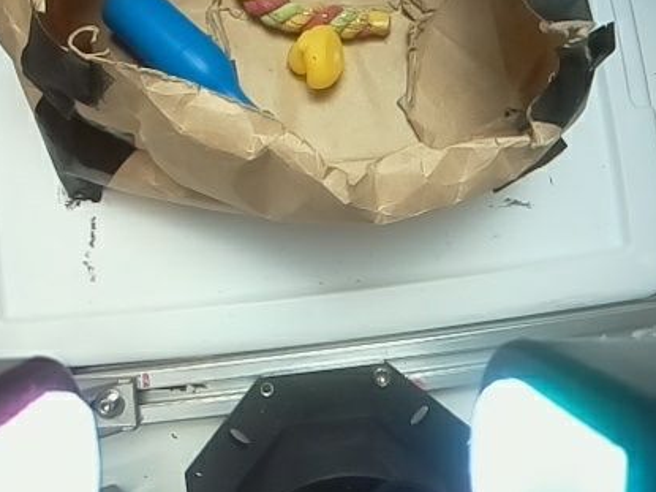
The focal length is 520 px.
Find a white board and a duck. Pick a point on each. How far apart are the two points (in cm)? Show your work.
White board: at (310, 261), depth ≈ 30.2 cm
Duck: at (316, 57), depth ≈ 28.4 cm
Difference in the image plane ≈ 11.3 cm
Depth difference = 30.2 − 28.4 = 1.8 cm
Total distance = √(difference in the image plane² + depth difference²) = √(11.3² + 1.8²) = 11.4 cm
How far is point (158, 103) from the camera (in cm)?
19.4
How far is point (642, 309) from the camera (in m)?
0.303
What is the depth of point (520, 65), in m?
0.277
